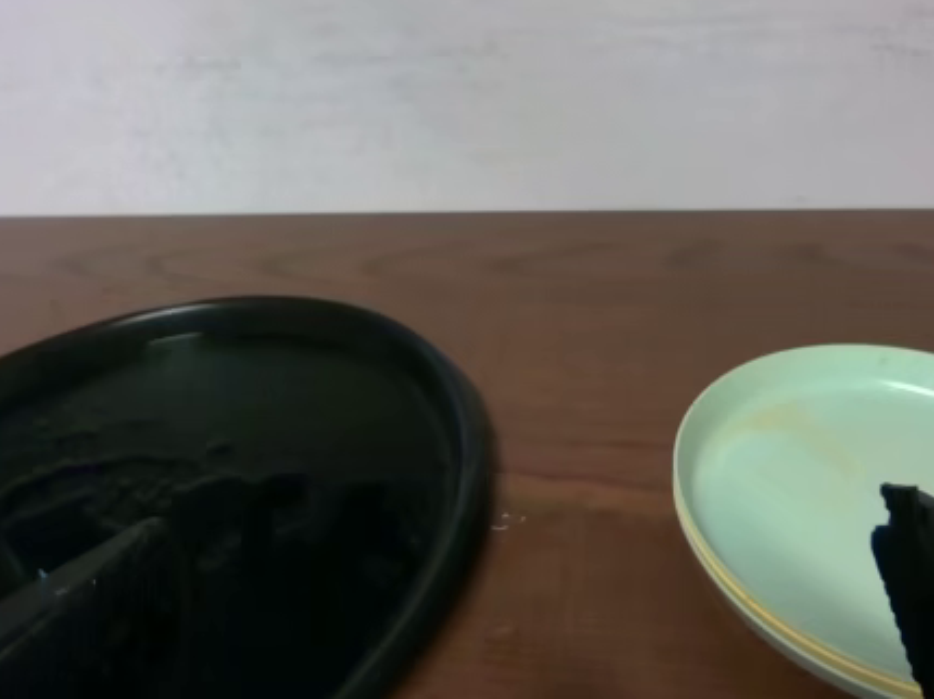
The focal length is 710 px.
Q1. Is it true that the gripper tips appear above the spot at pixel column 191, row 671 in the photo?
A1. Yes.

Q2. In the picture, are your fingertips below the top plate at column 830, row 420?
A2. Yes.

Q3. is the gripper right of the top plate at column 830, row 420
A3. No

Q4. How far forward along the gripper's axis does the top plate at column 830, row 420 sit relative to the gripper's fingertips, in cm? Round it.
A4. Something like 23 cm.

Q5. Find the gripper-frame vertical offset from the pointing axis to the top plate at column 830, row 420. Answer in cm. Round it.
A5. You'd move 13 cm down.

